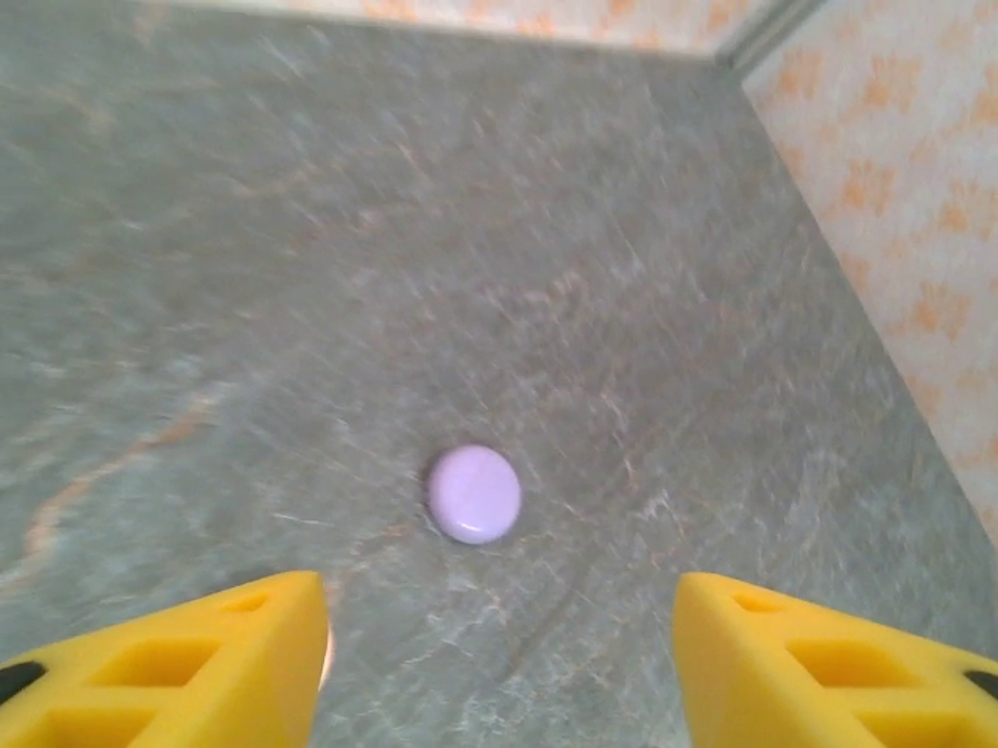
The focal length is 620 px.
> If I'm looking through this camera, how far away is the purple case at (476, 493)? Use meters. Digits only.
0.303
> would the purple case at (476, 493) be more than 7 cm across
No.
